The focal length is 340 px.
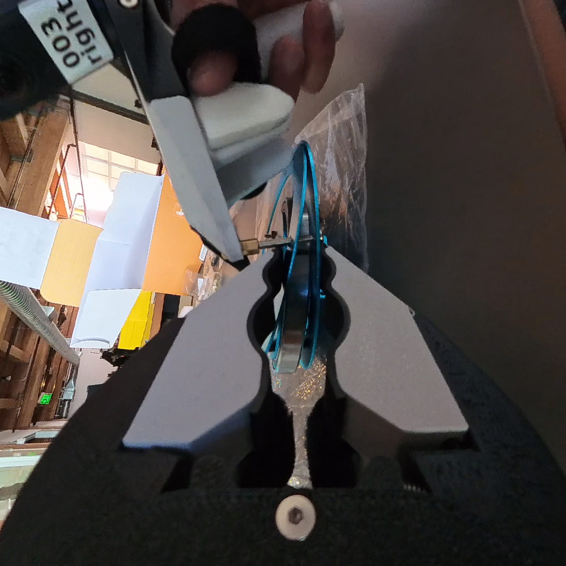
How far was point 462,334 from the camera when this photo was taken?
0.114m

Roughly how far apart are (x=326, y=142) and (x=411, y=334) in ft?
0.593

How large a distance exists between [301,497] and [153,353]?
0.165 feet

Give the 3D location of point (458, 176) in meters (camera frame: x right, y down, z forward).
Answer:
(0.068, -0.041, 0.127)

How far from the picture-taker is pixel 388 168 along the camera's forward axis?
0.166 metres

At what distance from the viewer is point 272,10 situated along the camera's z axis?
0.595 ft

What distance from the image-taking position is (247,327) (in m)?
0.091

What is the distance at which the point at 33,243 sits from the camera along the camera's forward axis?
1.279 meters

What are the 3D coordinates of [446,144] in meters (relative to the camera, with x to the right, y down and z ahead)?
(0.068, -0.057, 0.135)

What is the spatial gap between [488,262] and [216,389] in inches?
3.76

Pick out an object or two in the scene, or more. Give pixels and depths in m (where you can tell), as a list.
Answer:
- blue round disc assembly [304,211]: 0.144 m
- clear plastic bag [339,150]
- standoff [250,245]: 0.140 m

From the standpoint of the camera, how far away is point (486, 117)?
119 mm

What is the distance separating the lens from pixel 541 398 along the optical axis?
88mm

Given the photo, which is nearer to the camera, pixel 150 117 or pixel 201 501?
pixel 201 501

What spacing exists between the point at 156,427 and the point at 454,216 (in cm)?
12.0

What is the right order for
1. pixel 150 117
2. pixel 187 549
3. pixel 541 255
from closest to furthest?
pixel 187 549
pixel 541 255
pixel 150 117

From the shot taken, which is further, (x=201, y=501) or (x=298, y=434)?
(x=298, y=434)

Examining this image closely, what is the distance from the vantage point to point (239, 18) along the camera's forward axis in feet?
0.433
